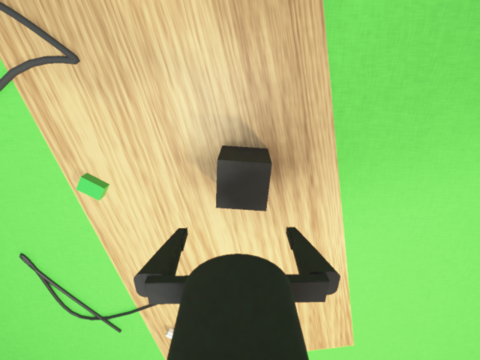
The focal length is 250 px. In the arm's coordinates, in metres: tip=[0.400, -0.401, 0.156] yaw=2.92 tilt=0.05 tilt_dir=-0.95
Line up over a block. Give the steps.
Block: pixel (243, 178)
Spot straight below the gripper: (239, 196)
Offset right in the image ≈ 0.004 m
Offset up in the image ≈ 0.019 m
Image right, in the arm's axes = (cos(yaw), sin(yaw)) = (cos(2.92), sin(2.92)) = (-0.976, 0.220)
Image up, in the arm's axes = (-sin(yaw), cos(yaw)) = (-0.220, -0.976)
Move = offset right * image right + offset up * image up = 0.004 * (-0.976, 0.220) + 0.019 * (-0.220, -0.976) = (-0.008, -0.018) m
Goal = tip + move = (0.400, -0.401) + (-0.008, -0.018) = (0.392, -0.419) m
Distance to move = sqrt((-0.008)^2 + (-0.018)^2) = 0.01970 m
Lined up before the move (within 0.02 m)? 0.01970 < 0.02, so yes
